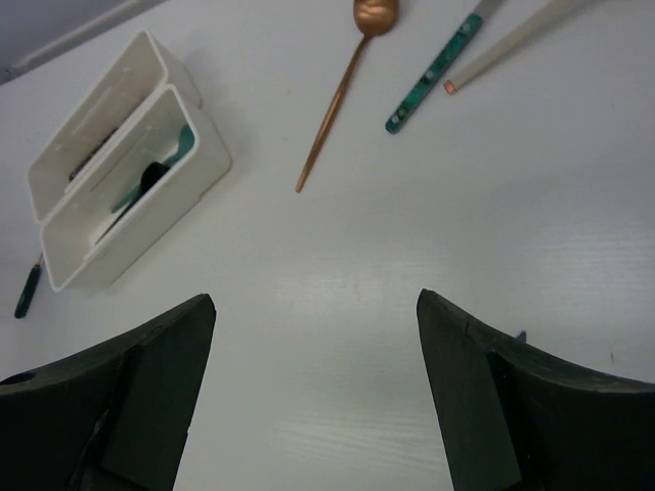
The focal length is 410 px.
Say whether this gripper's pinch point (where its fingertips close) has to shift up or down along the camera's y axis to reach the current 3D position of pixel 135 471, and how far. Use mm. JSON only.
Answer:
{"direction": "down", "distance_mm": 30}

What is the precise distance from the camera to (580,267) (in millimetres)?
280

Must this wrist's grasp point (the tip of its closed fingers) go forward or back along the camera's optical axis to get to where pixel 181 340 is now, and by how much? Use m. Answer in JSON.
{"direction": "back", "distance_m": 0.033}

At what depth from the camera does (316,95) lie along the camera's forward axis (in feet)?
1.327

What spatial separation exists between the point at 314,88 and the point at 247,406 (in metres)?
0.323

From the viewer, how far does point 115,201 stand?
1.694 feet

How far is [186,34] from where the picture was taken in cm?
51.3

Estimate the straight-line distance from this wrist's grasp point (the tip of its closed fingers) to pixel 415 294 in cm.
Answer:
19.9

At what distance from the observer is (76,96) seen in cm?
61.3

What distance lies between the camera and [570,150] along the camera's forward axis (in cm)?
29.3

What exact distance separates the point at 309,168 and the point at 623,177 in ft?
0.834

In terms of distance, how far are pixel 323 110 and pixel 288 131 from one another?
4.4cm

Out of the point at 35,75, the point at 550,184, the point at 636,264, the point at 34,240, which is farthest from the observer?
the point at 35,75

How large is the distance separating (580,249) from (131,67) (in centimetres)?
51.3

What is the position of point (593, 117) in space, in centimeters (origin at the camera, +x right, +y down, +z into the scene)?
(19.1, -9.5, 29.0)

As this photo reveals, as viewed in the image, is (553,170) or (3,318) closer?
(553,170)

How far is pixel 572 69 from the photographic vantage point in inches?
11.81

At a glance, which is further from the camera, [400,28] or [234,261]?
[234,261]

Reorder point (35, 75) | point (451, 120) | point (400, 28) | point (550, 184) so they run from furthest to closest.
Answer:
point (35, 75)
point (400, 28)
point (451, 120)
point (550, 184)

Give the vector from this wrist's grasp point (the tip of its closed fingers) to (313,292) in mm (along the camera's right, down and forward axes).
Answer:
(-9, 21, 227)

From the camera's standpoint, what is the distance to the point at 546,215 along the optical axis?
0.969ft

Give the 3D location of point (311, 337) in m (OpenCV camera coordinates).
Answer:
(-0.016, 0.081, 0.371)

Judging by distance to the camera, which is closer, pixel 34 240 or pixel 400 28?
pixel 400 28

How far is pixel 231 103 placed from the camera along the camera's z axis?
45.8 cm

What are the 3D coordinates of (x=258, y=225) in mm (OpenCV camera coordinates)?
(-73, -24, 416)

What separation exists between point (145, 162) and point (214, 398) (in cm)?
28.8

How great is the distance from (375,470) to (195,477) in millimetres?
200
